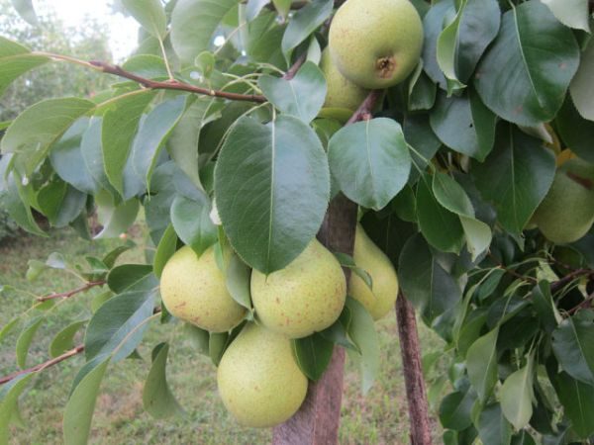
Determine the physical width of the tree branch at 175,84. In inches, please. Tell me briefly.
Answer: About 0.3 in across.
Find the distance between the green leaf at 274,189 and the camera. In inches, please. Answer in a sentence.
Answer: That's 22.3 in.
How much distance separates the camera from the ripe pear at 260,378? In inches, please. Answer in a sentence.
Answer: It's about 27.0 in away.
